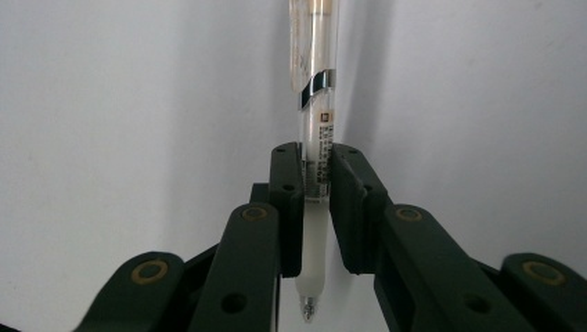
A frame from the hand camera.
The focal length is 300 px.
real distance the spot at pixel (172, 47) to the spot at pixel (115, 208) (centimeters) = 9.5
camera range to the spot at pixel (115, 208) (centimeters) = 17.0
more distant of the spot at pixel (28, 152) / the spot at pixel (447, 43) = spot at pixel (28, 152)
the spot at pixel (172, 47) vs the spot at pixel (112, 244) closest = spot at pixel (172, 47)
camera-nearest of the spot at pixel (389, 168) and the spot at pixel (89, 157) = spot at pixel (389, 168)
